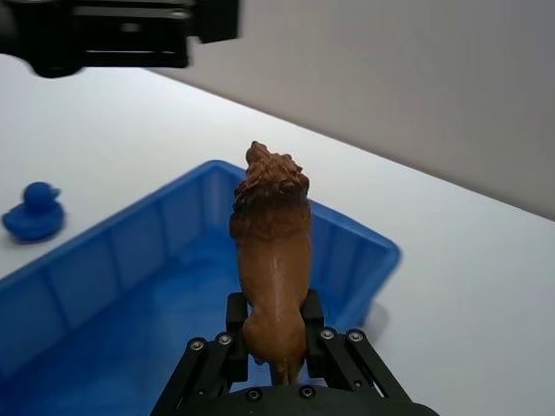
* **est. distance the small blue toy duck @ (35, 213) to the spot at pixel (116, 186):** 10 cm
* **estimated depth of the blue box @ (364, 239):** 29 cm
* **more distant of the small blue toy duck @ (35, 213) / the reddish-brown lion doll @ (272, 235):** the small blue toy duck
* **the spot at pixel (144, 217) depth:** 30 cm
* **z offset the spot at pixel (116, 186) from the spot at pixel (546, 306):** 9 cm
* **closer one (the spot at pixel (94, 326), the spot at pixel (169, 7)):** the spot at pixel (169, 7)
* **3D distance between the blue box @ (364, 239) and the reddish-brown lion doll @ (272, 235):** 14 cm
* **lens-to-spot at pixel (494, 341) distance:** 31 cm
